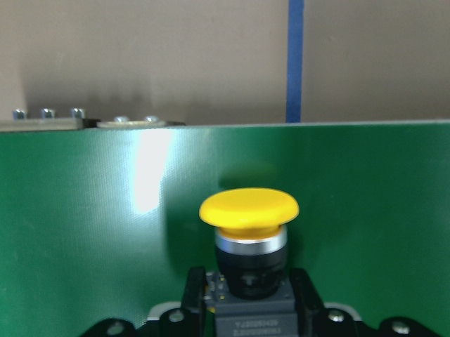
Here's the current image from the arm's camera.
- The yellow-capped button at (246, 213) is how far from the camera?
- Roughly 128 millimetres
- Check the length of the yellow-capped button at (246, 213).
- Roughly 41 millimetres
